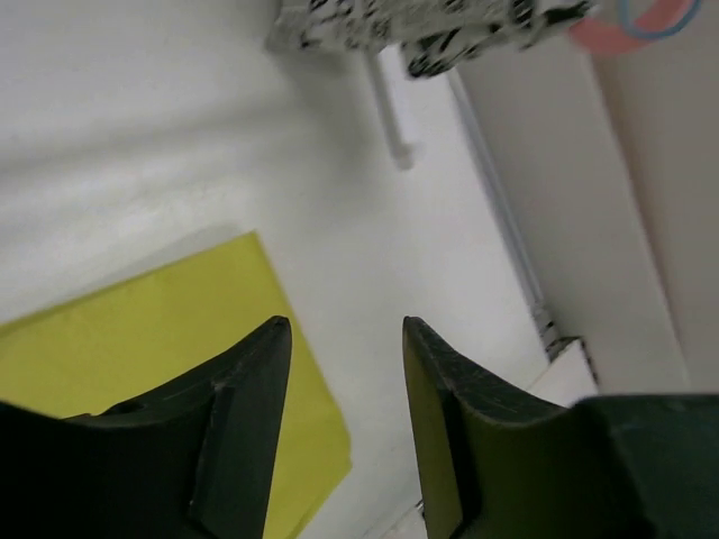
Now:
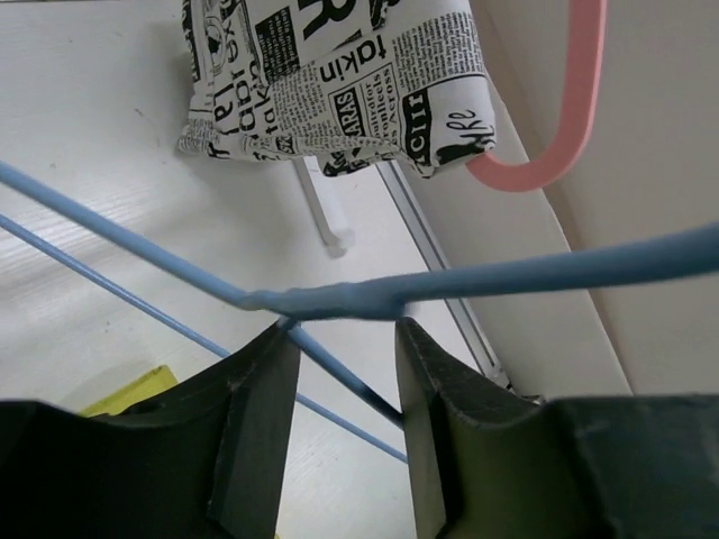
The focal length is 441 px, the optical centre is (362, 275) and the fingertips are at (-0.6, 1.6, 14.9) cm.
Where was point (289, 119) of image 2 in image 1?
[390, 1]
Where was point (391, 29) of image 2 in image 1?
out of view
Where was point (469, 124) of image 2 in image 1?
out of view
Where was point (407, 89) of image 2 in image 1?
out of view
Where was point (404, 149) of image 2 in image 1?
[508, 17]
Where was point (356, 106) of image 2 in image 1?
out of view
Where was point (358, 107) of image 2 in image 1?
out of view
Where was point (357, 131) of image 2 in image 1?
[460, 6]
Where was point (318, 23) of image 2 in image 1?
out of view
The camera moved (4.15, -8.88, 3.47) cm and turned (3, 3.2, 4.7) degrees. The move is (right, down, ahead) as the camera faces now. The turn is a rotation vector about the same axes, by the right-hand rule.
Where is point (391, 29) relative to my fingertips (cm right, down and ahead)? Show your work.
Match in image 1: out of view, so can't triangulate
Estimated depth ≈ 26.6 cm
Right of the camera ≈ 1.8 cm
Down from the camera ≈ -15.0 cm
From the fingertips = (right, down, depth) − fingertips = (1.8, -15.0, 26.6) − (-0.6, 1.6, 14.9) = (2.4, -16.6, 11.7) cm
Between the fingers? no
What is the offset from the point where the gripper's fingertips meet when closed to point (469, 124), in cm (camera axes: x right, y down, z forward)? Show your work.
Match in image 1: out of view, so can't triangulate
Estimated depth ≈ 25.5 cm
Right of the camera = (x − centre x) × depth / focal length = (469 − 362) × 25.5 / 441 = 6.2 cm
Down from the camera = (y − centre y) × depth / focal length = (124 − 275) × 25.5 / 441 = -8.7 cm
From the fingertips = (right, down, depth) − fingertips = (6.2, -8.7, 25.5) − (-0.6, 1.6, 14.9) = (6.8, -10.3, 10.6) cm
Between the fingers? no
